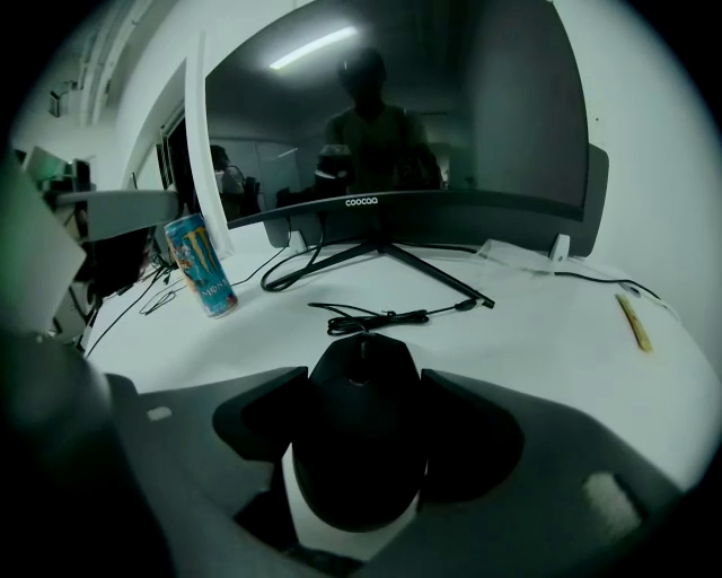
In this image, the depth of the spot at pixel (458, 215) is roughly 0.277m.
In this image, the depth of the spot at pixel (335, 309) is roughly 0.201m.
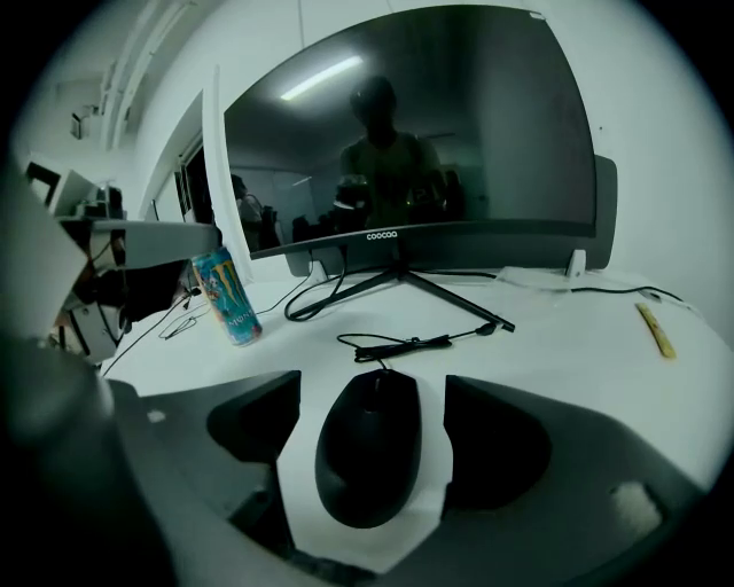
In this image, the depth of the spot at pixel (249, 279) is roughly 0.611m.
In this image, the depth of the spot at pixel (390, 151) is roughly 0.181m.
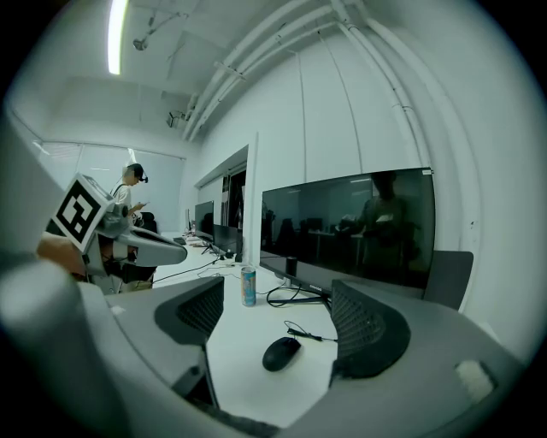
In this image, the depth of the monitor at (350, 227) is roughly 0.325m.
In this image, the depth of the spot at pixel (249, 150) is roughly 1.068m.
